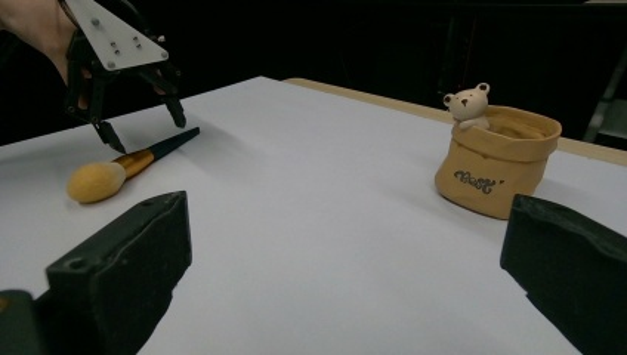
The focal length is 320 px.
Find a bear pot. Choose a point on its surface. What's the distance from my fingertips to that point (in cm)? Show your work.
Where the fingertips would meet: at (338, 196), depth ≈ 11.2 cm
Bear pot: at (496, 159), depth ≈ 24.9 cm
Forward = object depth - fingertip depth = 24.9 - 11.2 = 13.7 cm
Right of the fingertips ≈ 13.4 cm
Down from the fingertips ≈ -2.1 cm
Straight-line distance = √(forward² + right² + down²) = √(13.7² + 13.4² + (-2.1)²) = 19.3 cm
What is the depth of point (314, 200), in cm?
31.2
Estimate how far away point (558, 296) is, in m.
0.072
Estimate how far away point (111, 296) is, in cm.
5.7
